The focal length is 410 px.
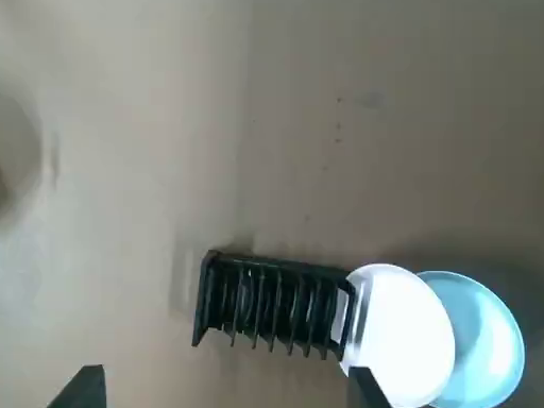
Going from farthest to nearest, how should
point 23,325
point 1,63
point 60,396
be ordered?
point 23,325 → point 1,63 → point 60,396

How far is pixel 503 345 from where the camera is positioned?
543 mm

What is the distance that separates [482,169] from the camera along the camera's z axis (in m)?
0.594

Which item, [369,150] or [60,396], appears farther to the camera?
[369,150]

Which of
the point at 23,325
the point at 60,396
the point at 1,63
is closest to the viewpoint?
the point at 60,396

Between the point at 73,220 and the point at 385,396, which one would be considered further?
the point at 73,220

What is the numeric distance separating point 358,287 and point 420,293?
8.4 cm

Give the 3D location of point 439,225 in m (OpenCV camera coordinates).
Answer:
(0.241, 0.032, 0.603)

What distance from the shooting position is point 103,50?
0.580 m

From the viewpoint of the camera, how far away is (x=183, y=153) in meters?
0.596

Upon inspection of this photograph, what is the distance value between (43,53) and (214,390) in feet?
1.858

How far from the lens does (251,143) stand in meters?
0.594

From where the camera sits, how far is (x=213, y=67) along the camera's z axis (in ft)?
1.912

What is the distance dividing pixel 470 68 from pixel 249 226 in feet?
1.228

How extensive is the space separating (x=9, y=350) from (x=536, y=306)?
819mm

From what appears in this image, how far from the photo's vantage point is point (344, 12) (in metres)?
0.575

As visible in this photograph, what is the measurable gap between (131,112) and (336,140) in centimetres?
29.6

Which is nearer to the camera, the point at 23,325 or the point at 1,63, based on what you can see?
the point at 1,63

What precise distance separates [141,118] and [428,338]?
496mm

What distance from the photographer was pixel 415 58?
580 millimetres

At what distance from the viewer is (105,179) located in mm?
600

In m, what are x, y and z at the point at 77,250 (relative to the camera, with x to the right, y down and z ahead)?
(-0.298, 0.071, 0.611)

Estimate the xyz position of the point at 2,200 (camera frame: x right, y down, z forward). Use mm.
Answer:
(-409, -6, 603)
